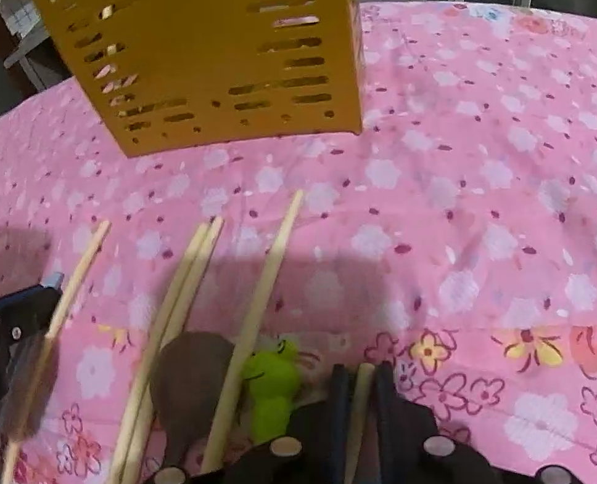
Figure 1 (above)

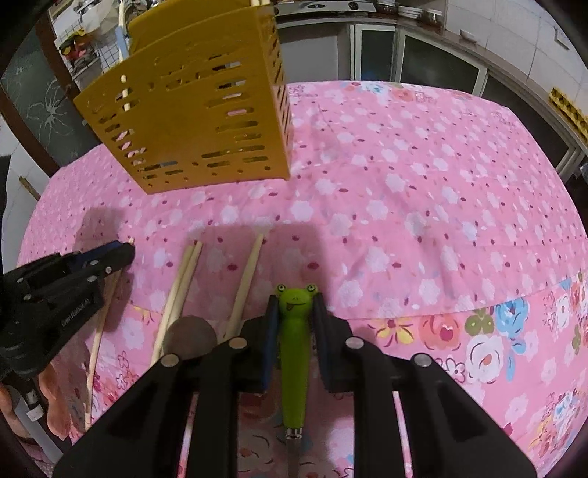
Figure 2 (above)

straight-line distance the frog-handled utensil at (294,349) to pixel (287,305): 2.3 cm
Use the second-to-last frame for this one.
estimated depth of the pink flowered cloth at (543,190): 14.3 cm
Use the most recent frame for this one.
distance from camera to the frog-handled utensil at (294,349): 10.4 cm
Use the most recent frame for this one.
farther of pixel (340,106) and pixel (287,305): pixel (340,106)
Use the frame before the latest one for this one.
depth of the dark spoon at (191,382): 13.1 cm
